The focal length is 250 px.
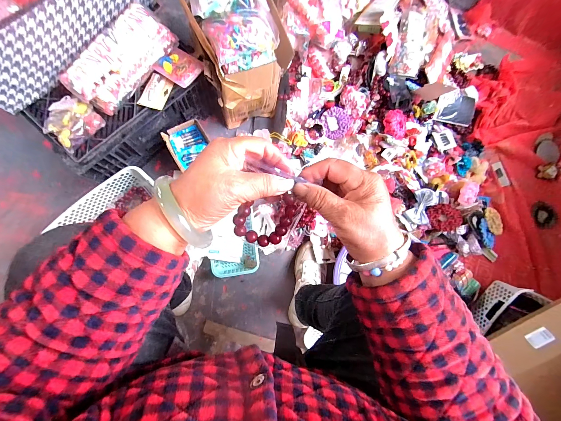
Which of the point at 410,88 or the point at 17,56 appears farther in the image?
the point at 410,88

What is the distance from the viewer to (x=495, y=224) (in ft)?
2.783

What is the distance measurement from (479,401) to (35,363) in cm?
35.7

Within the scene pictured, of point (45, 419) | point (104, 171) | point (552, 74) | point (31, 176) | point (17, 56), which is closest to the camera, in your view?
point (45, 419)

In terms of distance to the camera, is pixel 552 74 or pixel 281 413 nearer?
pixel 281 413

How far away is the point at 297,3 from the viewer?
770 millimetres

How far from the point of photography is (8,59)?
431 mm

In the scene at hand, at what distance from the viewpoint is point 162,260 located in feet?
0.673

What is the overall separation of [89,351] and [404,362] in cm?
26.9

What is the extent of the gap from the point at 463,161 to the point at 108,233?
0.958 metres

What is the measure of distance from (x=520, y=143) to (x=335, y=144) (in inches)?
27.00

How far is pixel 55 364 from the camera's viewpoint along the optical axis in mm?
188

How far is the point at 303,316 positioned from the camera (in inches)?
24.54

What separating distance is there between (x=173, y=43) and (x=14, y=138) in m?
0.527

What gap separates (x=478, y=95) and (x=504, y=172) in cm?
29.4

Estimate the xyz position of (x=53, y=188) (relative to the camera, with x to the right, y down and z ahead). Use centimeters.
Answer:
(-64.5, -6.3, 70.7)

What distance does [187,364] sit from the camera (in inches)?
9.28

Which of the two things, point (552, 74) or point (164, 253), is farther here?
point (552, 74)

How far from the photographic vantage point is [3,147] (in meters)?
0.681

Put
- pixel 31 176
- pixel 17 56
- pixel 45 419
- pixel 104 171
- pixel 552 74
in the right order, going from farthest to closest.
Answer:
1. pixel 552 74
2. pixel 31 176
3. pixel 104 171
4. pixel 17 56
5. pixel 45 419

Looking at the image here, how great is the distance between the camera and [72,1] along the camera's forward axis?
0.437 meters

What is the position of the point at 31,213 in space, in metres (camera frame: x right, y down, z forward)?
(-0.707, 0.010, 0.708)

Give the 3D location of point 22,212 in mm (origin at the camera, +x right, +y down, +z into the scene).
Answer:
(-727, 7, 703)
